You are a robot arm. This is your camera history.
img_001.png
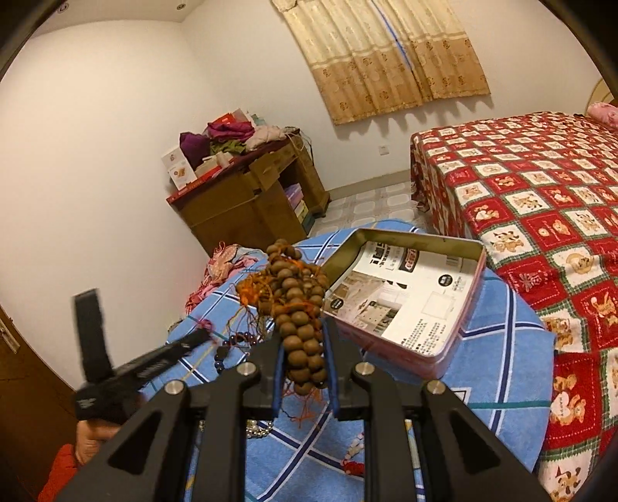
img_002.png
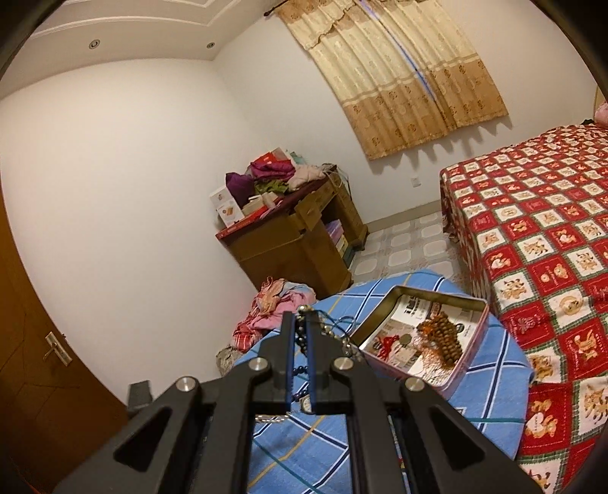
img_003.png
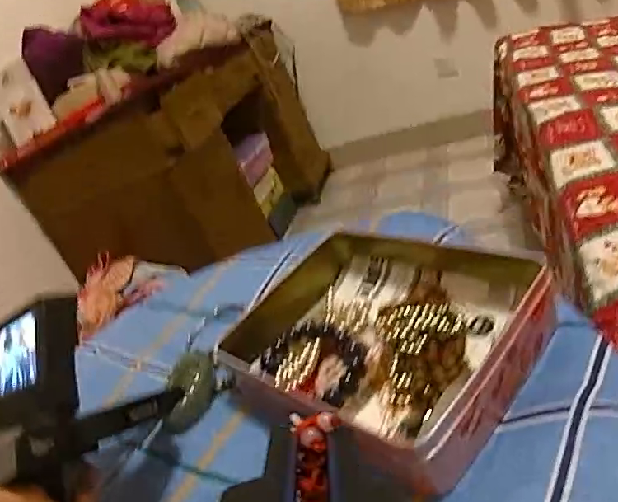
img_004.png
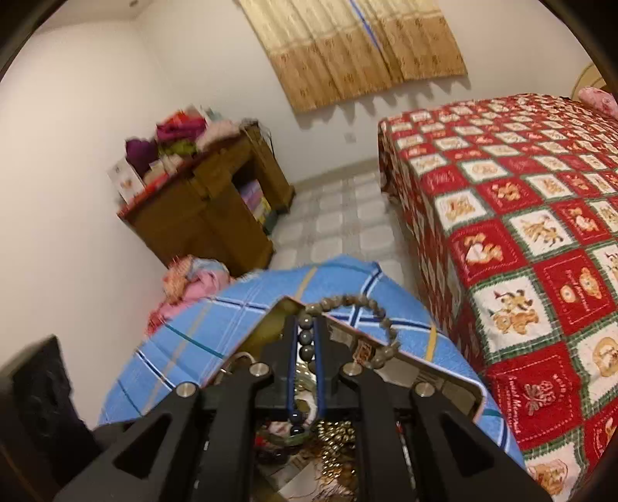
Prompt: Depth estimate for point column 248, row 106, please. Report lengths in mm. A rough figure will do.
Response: 1631 mm

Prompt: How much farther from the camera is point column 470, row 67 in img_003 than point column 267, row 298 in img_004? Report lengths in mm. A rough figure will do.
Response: 1723 mm

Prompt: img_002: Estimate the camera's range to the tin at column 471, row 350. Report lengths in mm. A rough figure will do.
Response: 222 mm

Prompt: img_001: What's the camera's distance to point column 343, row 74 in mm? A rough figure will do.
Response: 1454 mm

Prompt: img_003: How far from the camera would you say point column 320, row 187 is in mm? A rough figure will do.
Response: 2250 mm

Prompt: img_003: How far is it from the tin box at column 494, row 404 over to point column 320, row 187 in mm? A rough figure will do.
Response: 2035 mm

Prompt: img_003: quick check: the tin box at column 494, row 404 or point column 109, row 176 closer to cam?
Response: The tin box at column 494, row 404

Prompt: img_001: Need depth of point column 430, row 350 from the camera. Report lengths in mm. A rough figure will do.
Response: 194 mm

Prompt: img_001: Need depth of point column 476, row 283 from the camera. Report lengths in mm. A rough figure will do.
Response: 181 mm

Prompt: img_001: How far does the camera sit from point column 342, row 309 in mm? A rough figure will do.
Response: 302 mm

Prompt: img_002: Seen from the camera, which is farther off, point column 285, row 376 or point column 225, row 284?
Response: Point column 225, row 284

